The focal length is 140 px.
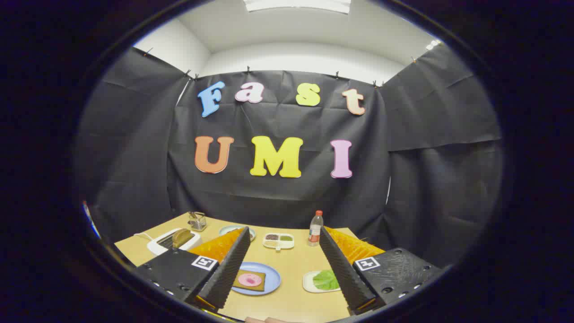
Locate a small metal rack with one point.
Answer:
(197, 220)

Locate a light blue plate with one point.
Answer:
(228,229)

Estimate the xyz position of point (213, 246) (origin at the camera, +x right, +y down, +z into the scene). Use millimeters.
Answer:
(-65, 79, 88)

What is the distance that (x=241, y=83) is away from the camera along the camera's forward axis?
98.0cm

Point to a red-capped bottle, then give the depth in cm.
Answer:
[315,229], 62.4 cm

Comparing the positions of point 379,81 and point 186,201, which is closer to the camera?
point 186,201

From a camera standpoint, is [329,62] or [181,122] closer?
[181,122]

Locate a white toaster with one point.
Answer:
(173, 240)

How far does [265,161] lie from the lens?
3.210 feet

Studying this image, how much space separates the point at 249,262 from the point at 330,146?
94.5cm

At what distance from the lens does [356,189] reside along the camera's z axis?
3.256 feet

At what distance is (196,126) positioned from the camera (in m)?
0.939

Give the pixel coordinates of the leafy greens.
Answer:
[326, 280]

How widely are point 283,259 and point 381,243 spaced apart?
33.84 inches

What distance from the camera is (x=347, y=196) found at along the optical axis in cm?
99.9

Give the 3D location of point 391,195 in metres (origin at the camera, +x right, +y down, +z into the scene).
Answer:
(0.771, 0.276, 0.885)

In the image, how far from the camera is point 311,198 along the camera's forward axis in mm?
979

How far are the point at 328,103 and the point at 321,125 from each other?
237 mm

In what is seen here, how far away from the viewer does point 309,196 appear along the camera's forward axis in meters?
0.979

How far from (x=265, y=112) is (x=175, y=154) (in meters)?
0.804

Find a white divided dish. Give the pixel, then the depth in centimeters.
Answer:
(278, 240), 64.7 centimeters

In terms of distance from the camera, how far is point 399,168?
2.798 feet
